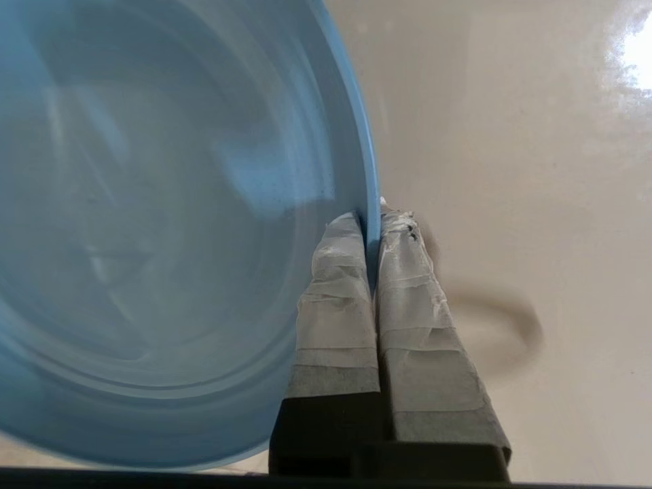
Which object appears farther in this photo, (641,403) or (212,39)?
(641,403)

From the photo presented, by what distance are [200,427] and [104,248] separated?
0.285ft

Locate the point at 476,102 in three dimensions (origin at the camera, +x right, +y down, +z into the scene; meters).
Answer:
(0.056, -0.052, 0.161)

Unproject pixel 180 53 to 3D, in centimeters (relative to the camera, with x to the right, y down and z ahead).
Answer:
(-5.3, -7.0, 16.2)

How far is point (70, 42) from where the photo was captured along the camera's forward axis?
0.166m

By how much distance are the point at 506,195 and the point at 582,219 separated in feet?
0.101

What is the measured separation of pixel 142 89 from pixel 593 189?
0.588 ft

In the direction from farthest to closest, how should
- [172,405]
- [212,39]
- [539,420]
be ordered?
[539,420] > [172,405] > [212,39]

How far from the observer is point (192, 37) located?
0.514ft

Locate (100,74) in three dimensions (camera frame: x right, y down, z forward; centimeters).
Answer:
(-8.8, -6.6, 17.1)

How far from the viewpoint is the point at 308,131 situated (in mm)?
153

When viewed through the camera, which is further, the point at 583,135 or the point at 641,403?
the point at 641,403

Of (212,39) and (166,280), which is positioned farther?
(166,280)

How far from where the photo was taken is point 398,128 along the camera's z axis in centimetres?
16.7

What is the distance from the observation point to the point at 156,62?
0.166 metres

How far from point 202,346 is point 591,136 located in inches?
6.93

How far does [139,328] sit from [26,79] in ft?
0.360

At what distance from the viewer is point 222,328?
19.1 cm

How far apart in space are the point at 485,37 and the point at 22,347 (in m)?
0.221

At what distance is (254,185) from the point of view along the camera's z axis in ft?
0.571

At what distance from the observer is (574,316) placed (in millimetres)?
187

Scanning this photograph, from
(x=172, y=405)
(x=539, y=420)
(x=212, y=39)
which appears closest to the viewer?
(x=212, y=39)

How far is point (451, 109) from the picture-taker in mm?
162
